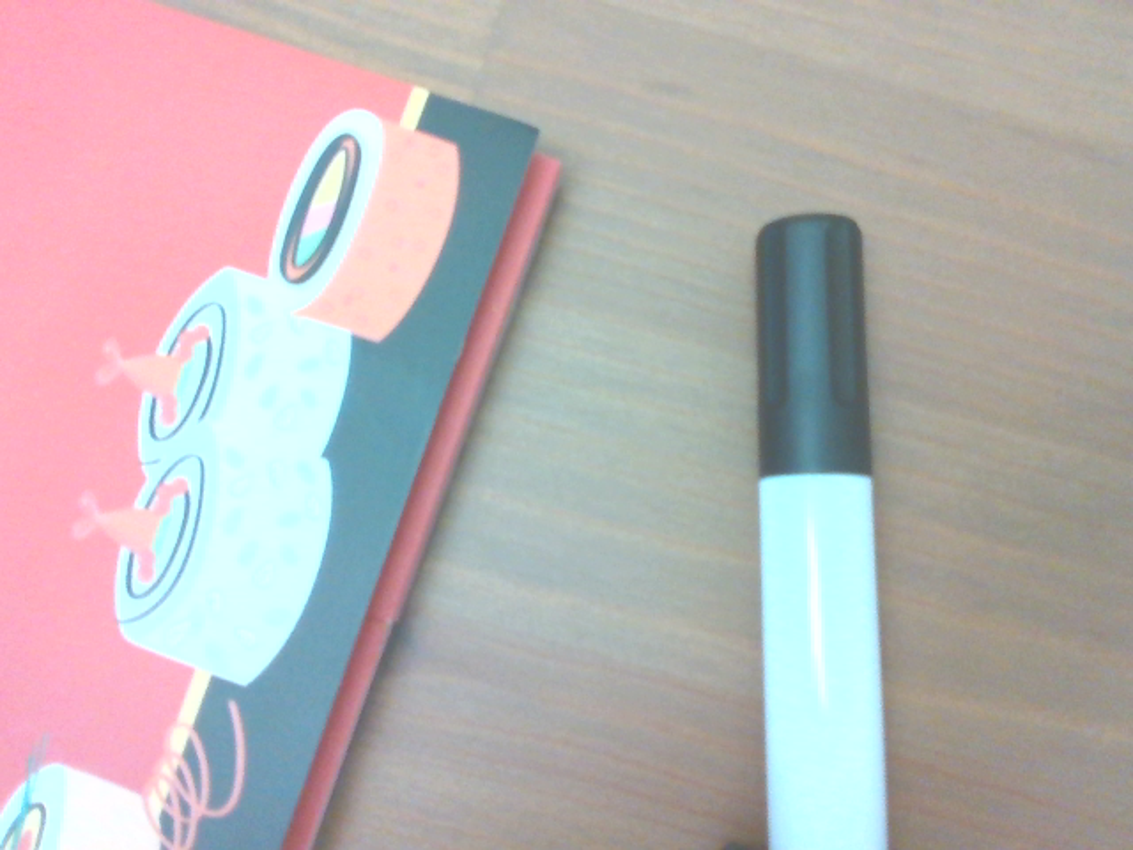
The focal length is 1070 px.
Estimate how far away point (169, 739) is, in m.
0.136
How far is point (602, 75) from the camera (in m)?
0.158
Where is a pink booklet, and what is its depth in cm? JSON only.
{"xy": [269, 243], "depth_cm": 14.2}
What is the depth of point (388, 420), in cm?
13.9
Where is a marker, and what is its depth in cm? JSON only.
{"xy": [816, 486], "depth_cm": 13.2}
